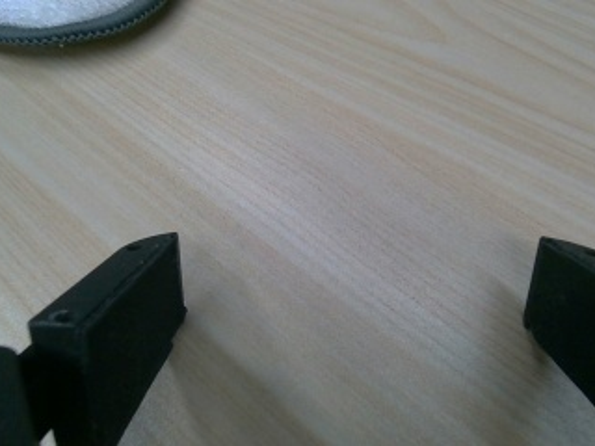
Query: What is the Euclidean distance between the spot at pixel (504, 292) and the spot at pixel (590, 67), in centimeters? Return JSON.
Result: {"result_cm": 9.7}
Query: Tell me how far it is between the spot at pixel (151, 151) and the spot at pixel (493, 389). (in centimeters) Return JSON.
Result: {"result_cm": 11.5}
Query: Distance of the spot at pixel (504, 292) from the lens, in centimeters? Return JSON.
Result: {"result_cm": 10.3}
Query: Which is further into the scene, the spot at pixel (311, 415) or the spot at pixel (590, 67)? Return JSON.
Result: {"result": "spot at pixel (590, 67)"}
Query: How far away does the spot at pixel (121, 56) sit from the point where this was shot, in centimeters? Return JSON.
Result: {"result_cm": 14.9}
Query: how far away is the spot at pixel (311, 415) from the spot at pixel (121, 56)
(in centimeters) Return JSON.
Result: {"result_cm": 13.7}
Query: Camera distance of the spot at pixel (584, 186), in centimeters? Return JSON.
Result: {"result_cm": 11.6}
